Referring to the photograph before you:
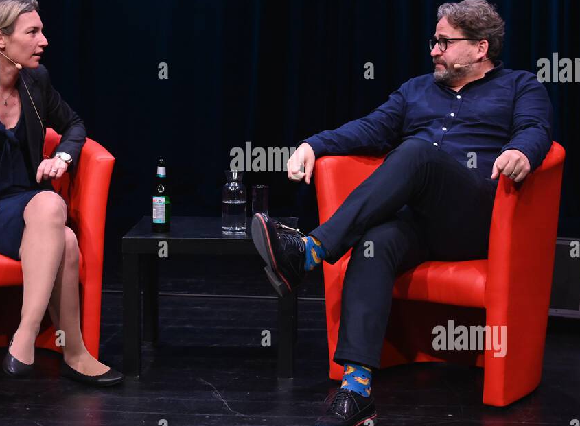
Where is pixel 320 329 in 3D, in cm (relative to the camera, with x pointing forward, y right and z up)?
(336, 10, -40)

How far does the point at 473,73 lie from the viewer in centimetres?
294

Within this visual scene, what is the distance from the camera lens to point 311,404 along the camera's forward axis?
2572 mm

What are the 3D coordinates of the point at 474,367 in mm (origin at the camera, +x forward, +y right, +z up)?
(2925, 556, -465)

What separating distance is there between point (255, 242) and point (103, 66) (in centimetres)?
378

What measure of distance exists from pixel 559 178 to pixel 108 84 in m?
3.80

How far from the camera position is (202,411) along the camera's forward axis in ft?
8.18

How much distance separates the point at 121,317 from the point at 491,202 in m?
1.44

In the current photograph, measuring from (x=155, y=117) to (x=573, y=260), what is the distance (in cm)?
332

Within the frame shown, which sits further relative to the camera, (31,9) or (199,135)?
(199,135)

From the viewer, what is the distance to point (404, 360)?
295 cm

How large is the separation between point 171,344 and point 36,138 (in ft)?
2.60

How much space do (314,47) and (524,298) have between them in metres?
3.56

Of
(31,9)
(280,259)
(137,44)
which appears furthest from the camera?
(137,44)

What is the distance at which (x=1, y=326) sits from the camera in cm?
305

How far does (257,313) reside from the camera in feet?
11.7

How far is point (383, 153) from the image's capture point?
9.50 feet

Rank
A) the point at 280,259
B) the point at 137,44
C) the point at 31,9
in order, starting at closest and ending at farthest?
the point at 280,259 < the point at 31,9 < the point at 137,44

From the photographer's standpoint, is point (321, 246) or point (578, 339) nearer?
point (321, 246)

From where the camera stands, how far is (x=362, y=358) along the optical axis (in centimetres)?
239

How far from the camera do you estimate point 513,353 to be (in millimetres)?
2550

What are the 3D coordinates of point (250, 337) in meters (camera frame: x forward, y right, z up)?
(3.25, -0.13, -0.42)

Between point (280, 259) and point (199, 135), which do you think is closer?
point (280, 259)
